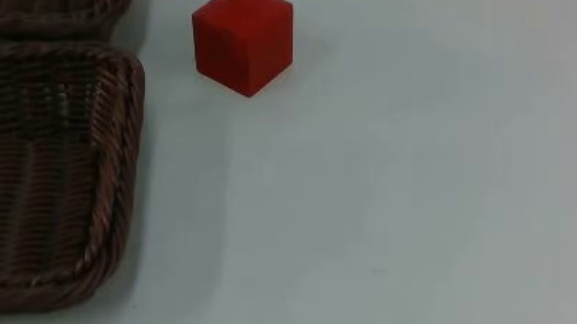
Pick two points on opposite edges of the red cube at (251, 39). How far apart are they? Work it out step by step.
Physical span ~ 6.8 cm
Edges: (193, 39), (293, 39)
Span in the image = 293 - 193 = 100 px
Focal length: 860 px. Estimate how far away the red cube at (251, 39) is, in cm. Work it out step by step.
Distance from the camera = focal length * physical span / span in the image = 860 * 6.8 / 100 = 58.5 cm
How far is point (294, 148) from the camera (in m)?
0.56
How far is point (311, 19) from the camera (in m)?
0.65
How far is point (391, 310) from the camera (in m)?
0.47
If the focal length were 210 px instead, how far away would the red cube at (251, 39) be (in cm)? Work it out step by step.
Distance from the camera = focal length * physical span / span in the image = 210 * 6.8 / 100 = 14.3 cm
